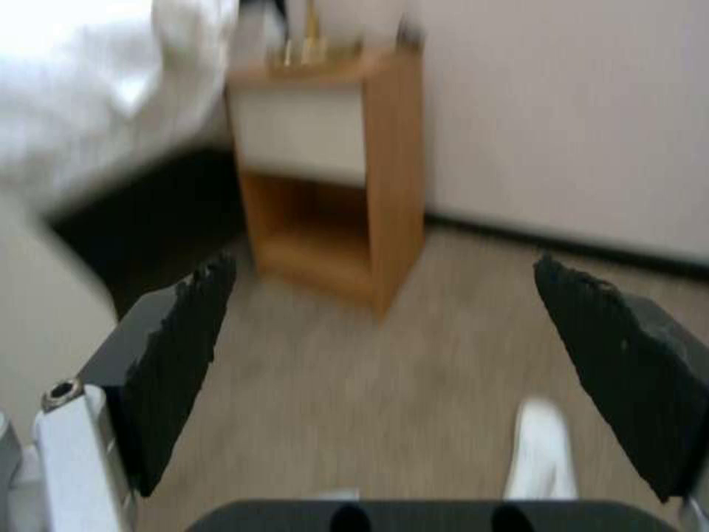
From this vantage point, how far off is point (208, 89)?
778 millimetres
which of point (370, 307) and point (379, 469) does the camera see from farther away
Point (370, 307)
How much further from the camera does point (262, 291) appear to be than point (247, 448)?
345 millimetres
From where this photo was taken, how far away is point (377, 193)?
772 millimetres
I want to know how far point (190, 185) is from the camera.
1015 millimetres
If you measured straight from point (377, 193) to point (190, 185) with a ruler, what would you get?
573 millimetres
